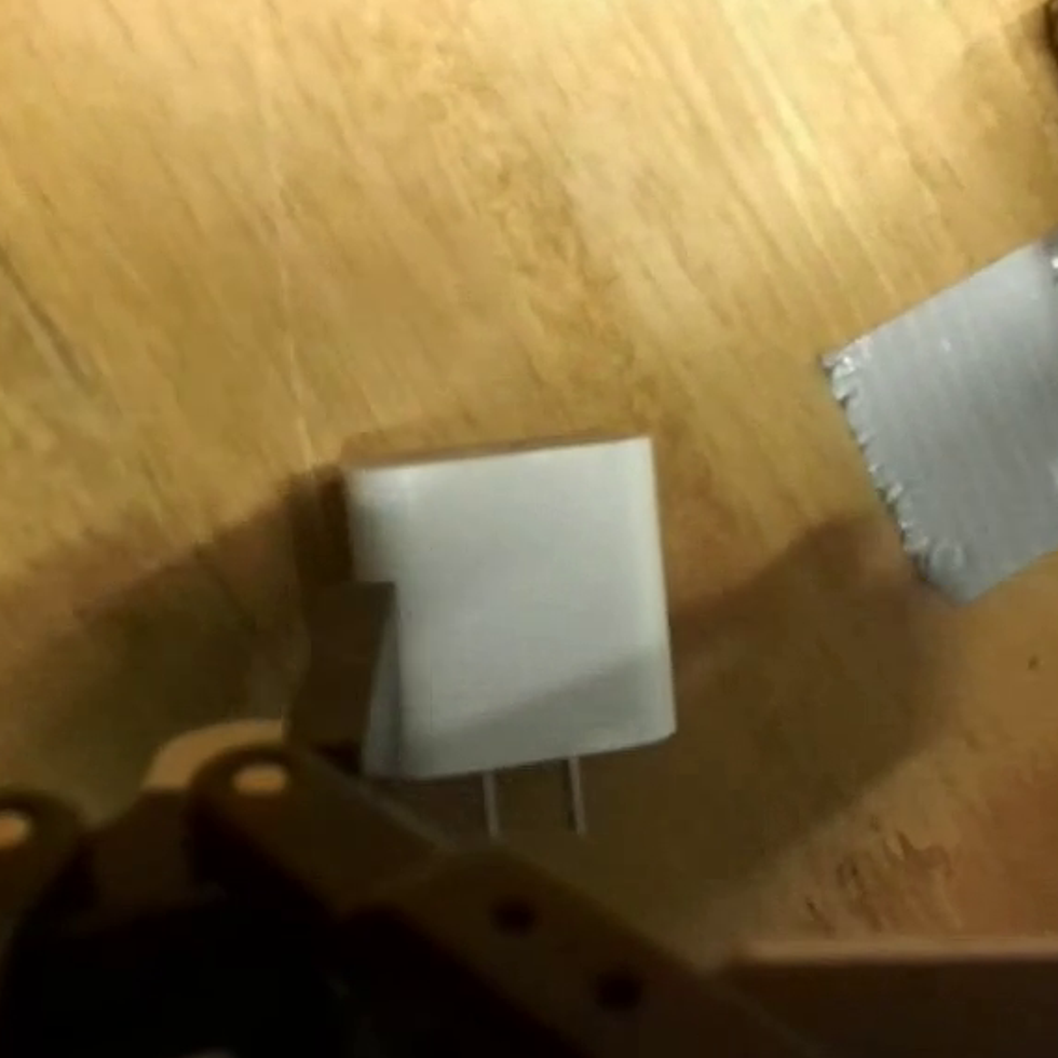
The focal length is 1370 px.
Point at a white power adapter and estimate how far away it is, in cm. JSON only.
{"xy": [522, 604], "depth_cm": 18.6}
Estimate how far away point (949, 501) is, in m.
0.22
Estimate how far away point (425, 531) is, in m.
0.18
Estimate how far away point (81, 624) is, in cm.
19.7
